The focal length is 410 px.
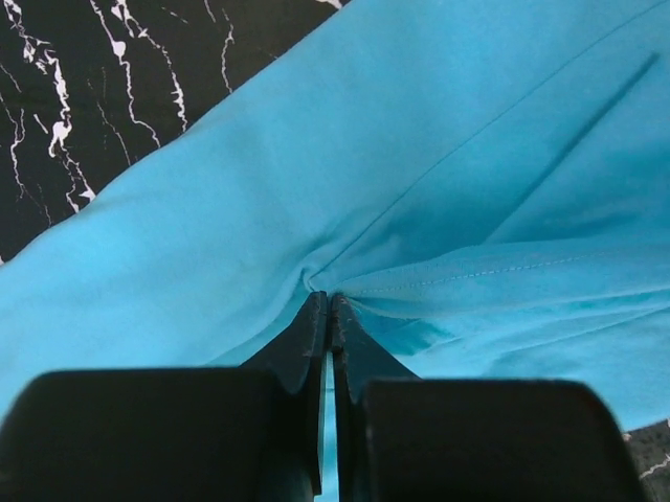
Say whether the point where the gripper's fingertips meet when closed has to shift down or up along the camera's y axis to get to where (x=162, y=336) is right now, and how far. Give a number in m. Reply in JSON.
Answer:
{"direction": "down", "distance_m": 0.025}

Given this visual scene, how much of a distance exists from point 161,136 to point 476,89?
0.15 m

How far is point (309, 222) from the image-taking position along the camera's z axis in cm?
17.9

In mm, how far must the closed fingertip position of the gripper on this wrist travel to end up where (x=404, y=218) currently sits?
50

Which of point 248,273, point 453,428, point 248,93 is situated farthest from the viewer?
point 248,273

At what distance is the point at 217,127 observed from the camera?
17.8 centimetres

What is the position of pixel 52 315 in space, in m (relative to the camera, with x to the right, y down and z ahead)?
(-0.163, 0.035, 0.232)

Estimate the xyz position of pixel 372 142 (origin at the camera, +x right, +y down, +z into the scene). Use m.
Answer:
(0.014, -0.045, 0.165)

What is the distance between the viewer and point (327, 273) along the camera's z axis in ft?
0.58

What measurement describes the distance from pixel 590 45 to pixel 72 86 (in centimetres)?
23.1

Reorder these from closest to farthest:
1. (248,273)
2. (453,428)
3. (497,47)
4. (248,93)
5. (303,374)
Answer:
(453,428) < (303,374) < (497,47) < (248,93) < (248,273)

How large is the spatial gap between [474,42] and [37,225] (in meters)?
0.24

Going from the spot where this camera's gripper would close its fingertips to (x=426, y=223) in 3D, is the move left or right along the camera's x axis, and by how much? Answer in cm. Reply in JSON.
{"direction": "right", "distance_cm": 3.9}

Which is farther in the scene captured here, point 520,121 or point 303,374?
point 520,121

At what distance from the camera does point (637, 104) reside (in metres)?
0.14

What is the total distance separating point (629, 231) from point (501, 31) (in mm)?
87

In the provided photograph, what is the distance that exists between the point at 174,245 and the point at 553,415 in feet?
0.64

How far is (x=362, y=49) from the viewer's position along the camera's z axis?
15.7 centimetres

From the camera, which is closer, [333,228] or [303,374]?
[303,374]

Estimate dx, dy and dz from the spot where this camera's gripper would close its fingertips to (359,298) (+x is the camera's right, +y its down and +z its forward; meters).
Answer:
(0.010, -0.003, 0.003)

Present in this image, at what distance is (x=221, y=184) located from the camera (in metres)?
0.19

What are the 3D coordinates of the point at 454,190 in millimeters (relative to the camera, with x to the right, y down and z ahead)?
(47, -26, 163)

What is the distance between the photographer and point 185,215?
0.20 m

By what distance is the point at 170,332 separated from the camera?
217mm

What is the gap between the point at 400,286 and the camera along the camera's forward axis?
15.0cm

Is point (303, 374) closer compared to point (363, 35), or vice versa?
point (303, 374)

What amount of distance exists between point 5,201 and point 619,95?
30.5 cm
